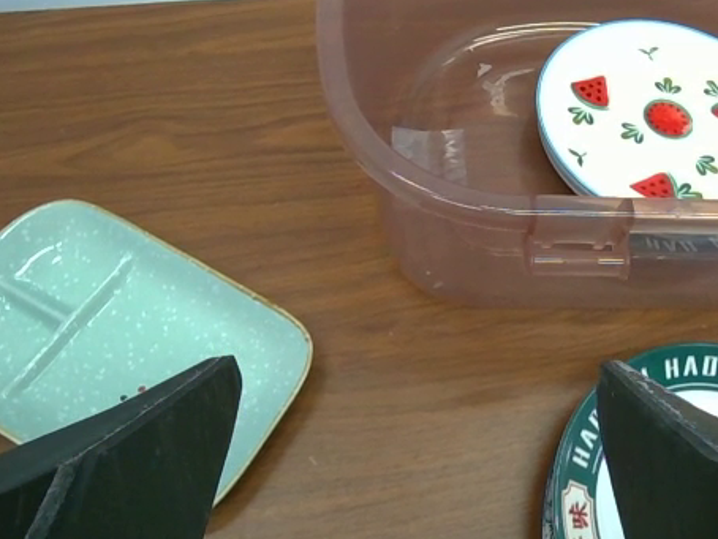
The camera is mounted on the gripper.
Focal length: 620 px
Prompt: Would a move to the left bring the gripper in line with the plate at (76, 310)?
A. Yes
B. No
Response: A.

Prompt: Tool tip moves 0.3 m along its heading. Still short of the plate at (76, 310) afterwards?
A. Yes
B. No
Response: B.

